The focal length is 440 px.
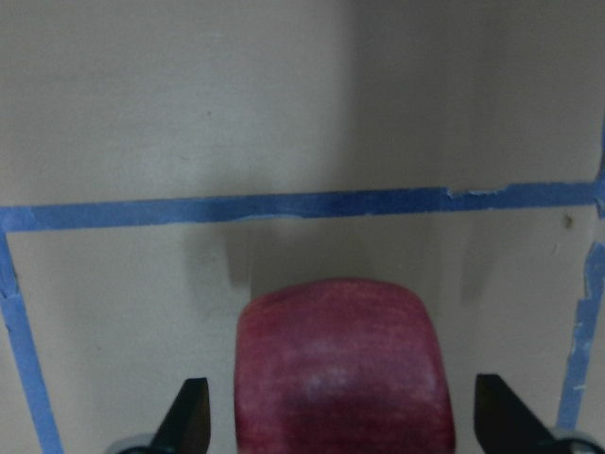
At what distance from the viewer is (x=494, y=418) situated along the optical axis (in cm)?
12.9

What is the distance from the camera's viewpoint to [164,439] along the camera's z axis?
0.11 metres

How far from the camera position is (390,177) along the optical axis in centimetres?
16.5

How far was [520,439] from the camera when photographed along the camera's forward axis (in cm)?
11.4

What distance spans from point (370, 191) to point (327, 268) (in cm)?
3.5

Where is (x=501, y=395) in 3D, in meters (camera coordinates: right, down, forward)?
(0.057, 0.049, 0.128)

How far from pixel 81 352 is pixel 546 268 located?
7.73 inches

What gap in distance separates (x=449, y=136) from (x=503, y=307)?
0.254 feet

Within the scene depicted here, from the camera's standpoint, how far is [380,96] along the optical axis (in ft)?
0.51

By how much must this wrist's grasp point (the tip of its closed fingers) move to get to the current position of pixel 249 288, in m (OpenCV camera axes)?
(-0.035, -0.033, 0.018)

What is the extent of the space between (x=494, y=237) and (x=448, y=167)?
35 mm

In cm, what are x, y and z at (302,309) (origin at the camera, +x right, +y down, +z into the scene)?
(-0.1, 2.5, 13.3)

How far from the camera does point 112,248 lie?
0.17 m

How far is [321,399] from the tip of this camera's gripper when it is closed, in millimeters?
41

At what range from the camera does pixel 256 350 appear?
0.425 ft

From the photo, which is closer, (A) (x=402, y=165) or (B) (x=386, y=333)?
(B) (x=386, y=333)

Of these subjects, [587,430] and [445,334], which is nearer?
[445,334]

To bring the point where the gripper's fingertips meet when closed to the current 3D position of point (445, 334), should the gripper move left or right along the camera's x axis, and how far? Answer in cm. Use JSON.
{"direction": "right", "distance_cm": 4.8}

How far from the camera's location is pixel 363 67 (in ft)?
0.50

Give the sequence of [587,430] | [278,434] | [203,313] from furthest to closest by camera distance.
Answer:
[587,430], [203,313], [278,434]

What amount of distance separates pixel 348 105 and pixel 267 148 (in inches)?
1.29

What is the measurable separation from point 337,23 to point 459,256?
0.10 metres

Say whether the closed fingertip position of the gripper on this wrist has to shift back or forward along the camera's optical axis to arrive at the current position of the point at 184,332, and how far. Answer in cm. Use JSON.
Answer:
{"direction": "forward", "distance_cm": 2.3}

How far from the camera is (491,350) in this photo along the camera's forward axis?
0.19m

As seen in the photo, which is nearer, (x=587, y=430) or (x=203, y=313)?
(x=203, y=313)

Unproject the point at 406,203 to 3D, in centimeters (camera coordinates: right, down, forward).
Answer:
(3.9, -1.0, 16.8)

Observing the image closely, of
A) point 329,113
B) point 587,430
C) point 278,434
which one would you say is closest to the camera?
point 278,434
